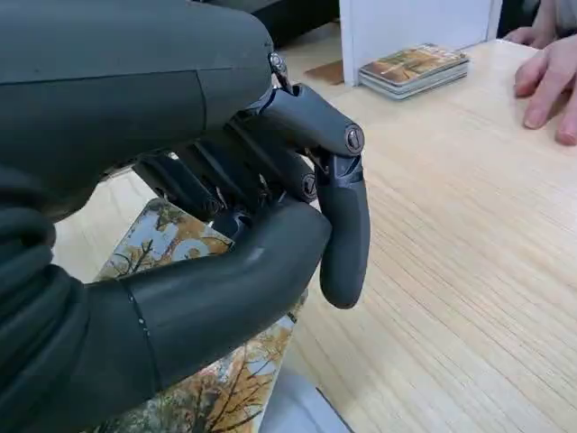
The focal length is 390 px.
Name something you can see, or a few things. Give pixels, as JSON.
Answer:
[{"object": "card", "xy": [210, 398]}]

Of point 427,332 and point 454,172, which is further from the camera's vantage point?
point 454,172

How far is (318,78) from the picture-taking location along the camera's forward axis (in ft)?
1.264

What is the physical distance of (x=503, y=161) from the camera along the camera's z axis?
0.242m

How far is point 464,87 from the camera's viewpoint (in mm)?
331

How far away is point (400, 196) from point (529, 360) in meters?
0.115

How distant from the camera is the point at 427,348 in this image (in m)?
0.149

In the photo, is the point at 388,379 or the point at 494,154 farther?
the point at 494,154

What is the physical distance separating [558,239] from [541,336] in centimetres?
6.4

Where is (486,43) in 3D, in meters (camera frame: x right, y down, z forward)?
(0.217, -0.190, 0.402)

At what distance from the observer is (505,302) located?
158mm

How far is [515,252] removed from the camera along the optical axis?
0.180 metres

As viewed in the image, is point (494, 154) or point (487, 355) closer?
point (487, 355)

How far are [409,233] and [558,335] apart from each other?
83 mm

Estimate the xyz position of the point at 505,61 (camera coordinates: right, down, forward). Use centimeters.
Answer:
(21.5, -15.4, 36.1)

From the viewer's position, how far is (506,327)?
0.149 m

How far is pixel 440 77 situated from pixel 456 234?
7.53 inches

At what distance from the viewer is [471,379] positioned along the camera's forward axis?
0.445ft
